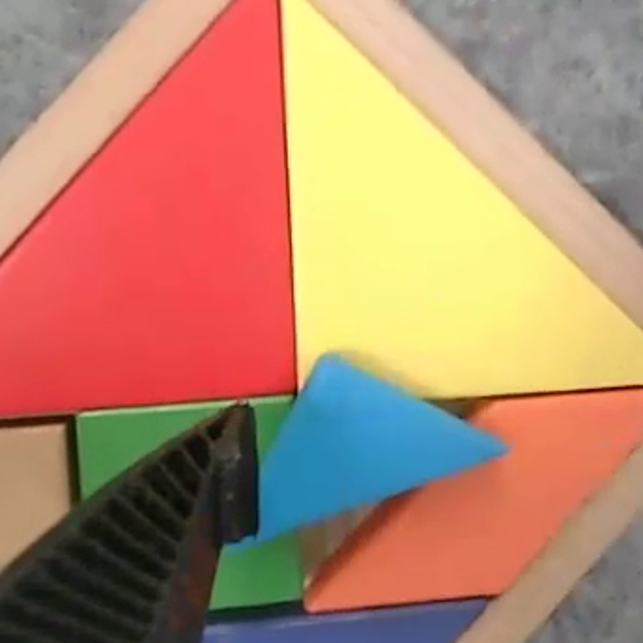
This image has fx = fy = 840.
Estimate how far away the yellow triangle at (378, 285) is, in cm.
14.1
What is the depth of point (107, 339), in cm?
13.4
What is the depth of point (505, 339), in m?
0.143
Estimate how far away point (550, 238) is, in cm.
14.3
